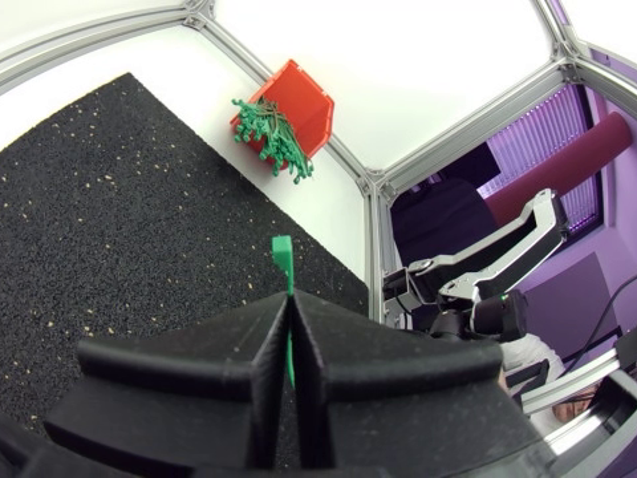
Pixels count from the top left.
### How far does the camera sit from the surface at column 487, row 65?
(A) 60.6 cm
(B) 121.4 cm
(A) 60.6 cm

### Please tell me the depth of the surface at column 443, row 61 as seen from the camera.
(A) 193.1 cm
(B) 35.5 cm
(C) 109.8 cm
(D) 62.4 cm
(D) 62.4 cm

### Where along the depth axis is the surface at column 82, row 205, counting from the camera?
(A) 13.5 cm
(B) 23.0 cm
(B) 23.0 cm

### Depth to the surface at column 210, row 49, please.
(A) 57.6 cm
(B) 29.3 cm
(A) 57.6 cm

### what is distance of the surface at column 304, row 55 to the camera
(A) 227.8 cm
(B) 122.2 cm
(C) 35.2 cm
(D) 65.6 cm
(D) 65.6 cm

### Quick sanity check: the surface at column 500, row 146 more than 600 cm out from the camera?
(A) No
(B) Yes
(A) No

### Depth to the surface at column 486, row 152, please.
(A) 171.6 cm
(B) 363.4 cm
(A) 171.6 cm

